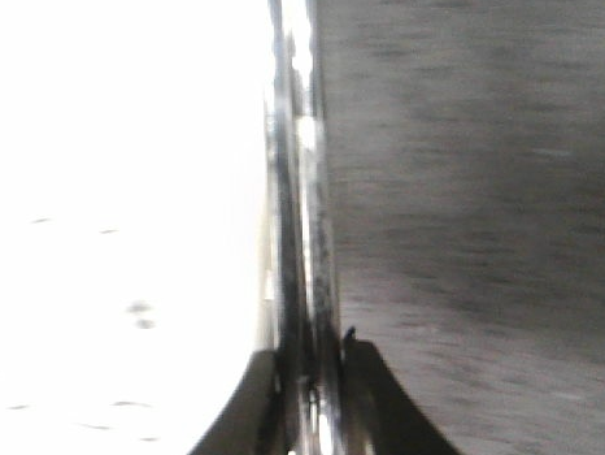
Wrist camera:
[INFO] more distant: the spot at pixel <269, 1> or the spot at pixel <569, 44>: the spot at pixel <569, 44>
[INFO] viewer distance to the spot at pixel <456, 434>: 8.2in
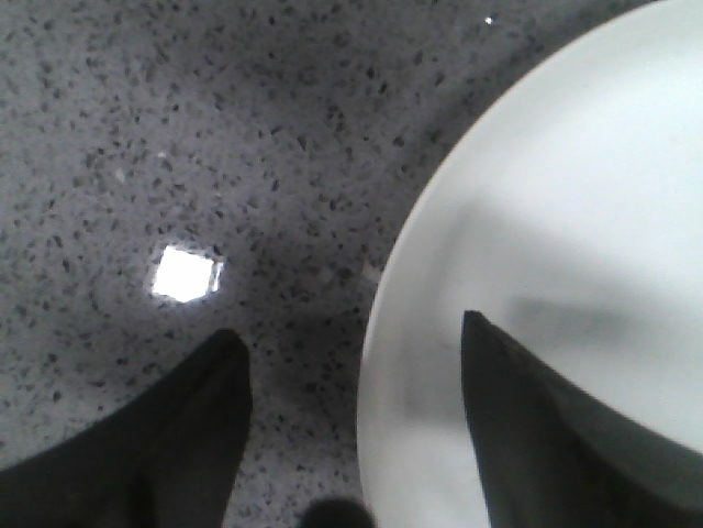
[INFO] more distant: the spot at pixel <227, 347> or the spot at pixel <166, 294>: the spot at pixel <166, 294>
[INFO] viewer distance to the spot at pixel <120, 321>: 5.3in
